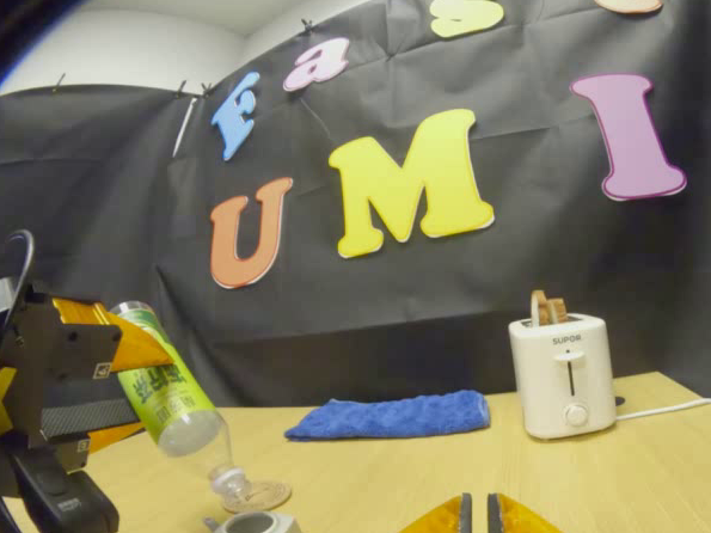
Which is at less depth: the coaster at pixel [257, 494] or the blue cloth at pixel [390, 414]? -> That would be the coaster.
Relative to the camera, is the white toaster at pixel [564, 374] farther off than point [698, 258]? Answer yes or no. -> No.
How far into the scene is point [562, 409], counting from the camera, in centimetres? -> 38.1 cm or so.
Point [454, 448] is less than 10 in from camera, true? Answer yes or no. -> No.
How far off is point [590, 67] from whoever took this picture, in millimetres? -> 598 mm from the camera.
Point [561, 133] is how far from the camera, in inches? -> It's roughly 24.4 in from the lens.
